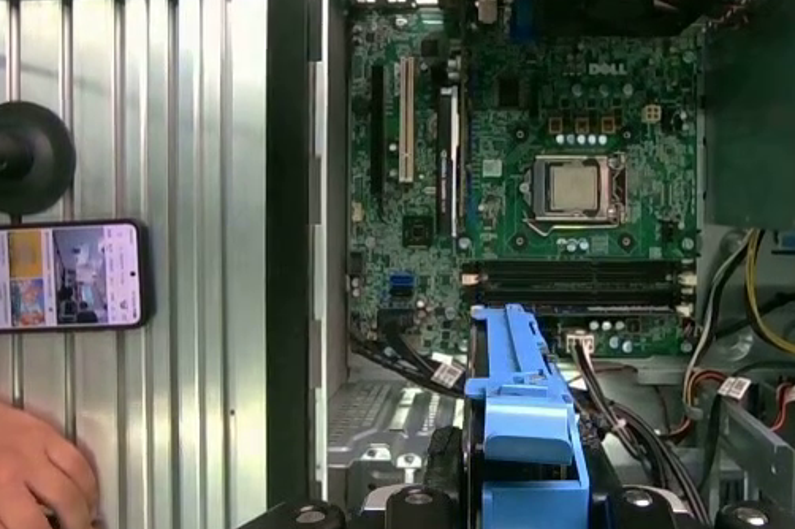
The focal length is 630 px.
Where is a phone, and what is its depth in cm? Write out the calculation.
Position in the image: (57, 276)
Edges: (57, 224), (61, 330)
Span in pixels = sqrt((61 - 57)**2 + (330 - 224)**2) = 106 px
True span ~ 7.6 cm
Distance = focal length * true span / span in pixels = 630 * 7.6 / 106 = 45.2 cm
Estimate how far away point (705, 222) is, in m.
0.446
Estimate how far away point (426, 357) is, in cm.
38.8
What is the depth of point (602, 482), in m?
0.125
